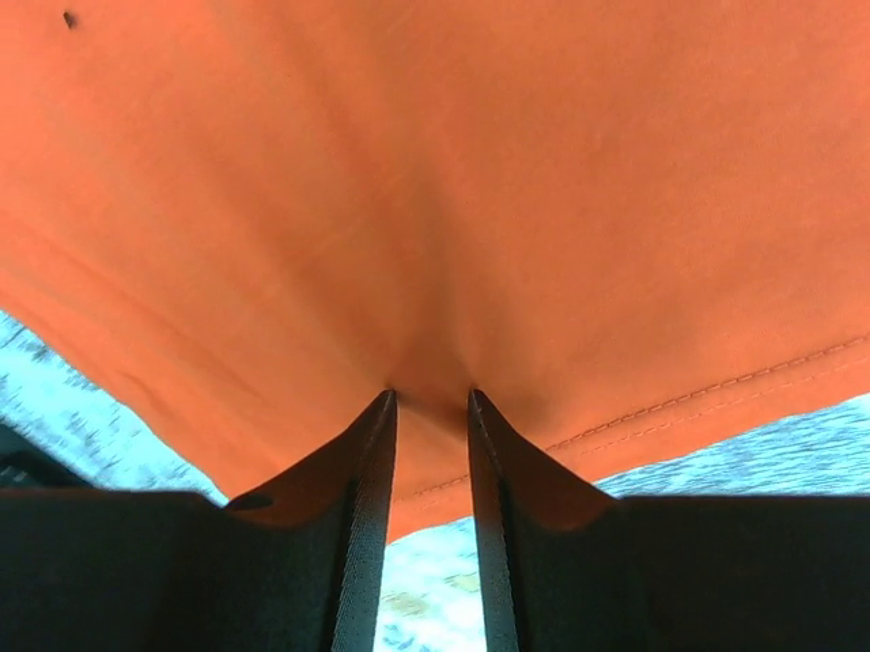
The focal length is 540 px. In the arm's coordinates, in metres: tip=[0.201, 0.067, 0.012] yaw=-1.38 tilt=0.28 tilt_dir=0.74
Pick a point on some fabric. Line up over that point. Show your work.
Fabric: at (587, 211)
Spot straight below the gripper: (432, 393)
Error right in the image: about 0.035 m
Error up in the image: about 0.057 m
Image right, in the arm's axes = (cos(yaw), sin(yaw)) = (cos(-1.38), sin(-1.38)) = (0.190, -0.982)
Image up, in the arm's axes = (-sin(yaw), cos(yaw)) = (0.982, 0.190)
Move = error right * image right + error up * image up = 0.035 * (0.190, -0.982) + 0.057 * (0.982, 0.190) = (0.063, -0.024) m
Target = tip + move = (0.201, 0.067) + (0.063, -0.024) = (0.264, 0.043) m
Length of the move = sqrt(0.063^2 + (-0.024)^2) = 0.067 m
Lined up to begin with (within 0.02 m)? 0.067 >= 0.02, so no
